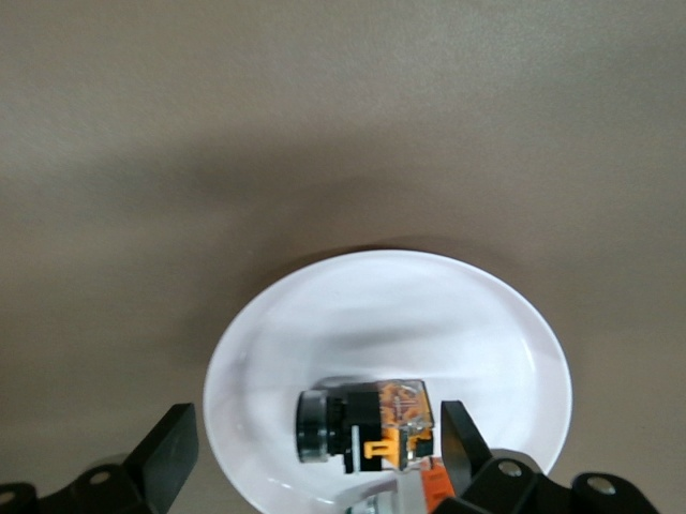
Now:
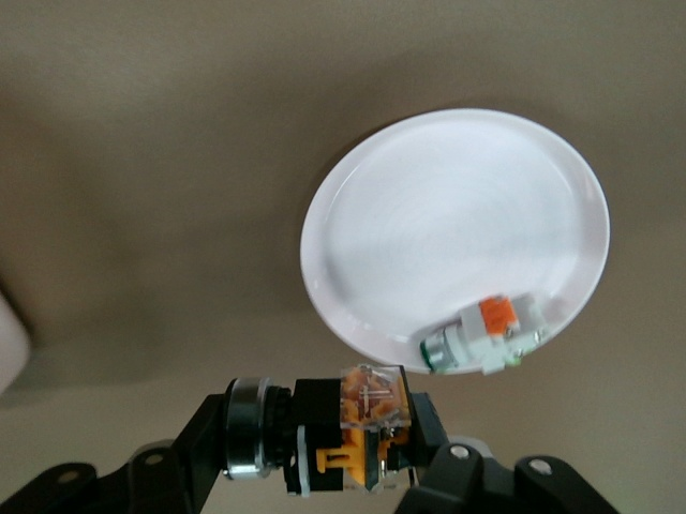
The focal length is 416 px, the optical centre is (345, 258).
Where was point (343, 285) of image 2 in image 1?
[258, 430]
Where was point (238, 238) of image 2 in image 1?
[134, 361]
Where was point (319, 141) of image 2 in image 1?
[245, 261]
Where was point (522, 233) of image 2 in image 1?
[473, 388]
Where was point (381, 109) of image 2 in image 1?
[319, 235]
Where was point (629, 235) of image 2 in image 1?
[590, 398]
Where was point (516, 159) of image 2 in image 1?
[469, 306]
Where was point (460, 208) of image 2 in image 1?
[404, 353]
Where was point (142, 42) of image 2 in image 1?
[40, 124]
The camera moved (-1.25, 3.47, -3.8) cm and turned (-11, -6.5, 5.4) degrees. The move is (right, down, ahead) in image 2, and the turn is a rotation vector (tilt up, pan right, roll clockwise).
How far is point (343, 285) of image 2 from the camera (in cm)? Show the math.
Same point in image 1: (258, 430)
Lens distortion: small
With the camera's turn undone = (258, 430) rotated by (11, 6.5, -5.4) degrees = (322, 345)
Disparity in y = 345 − 285 = 60 px
Pixels from centre = 345 − 258 = 87 px
Depth = (focal length × move down − pixels from centre × move ahead) ÷ disparity = (416 × 3.47 − 87 × (-3.8)) ÷ 60 = (1443.52 − (-330.6)) ÷ 60 = 1774.12 ÷ 60 = 29.6 cm
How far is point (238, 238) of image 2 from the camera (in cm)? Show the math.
Same point in image 1: (134, 361)
Lens distortion: small
With the camera's turn undone = (134, 361) rotated by (11, 6.5, -5.4) degrees = (202, 292)
Disparity in y = 292 − 238 = 54 px
Pixels from centre = 292 − 258 = 34 px
Depth = (focal length × move down − pixels from centre × move ahead) ÷ disparity = (416 × 3.47 − 34 × (-3.8)) ÷ 54 = (1443.52 − (-129.2)) ÷ 54 = 1572.72 ÷ 54 = 29.1 cm
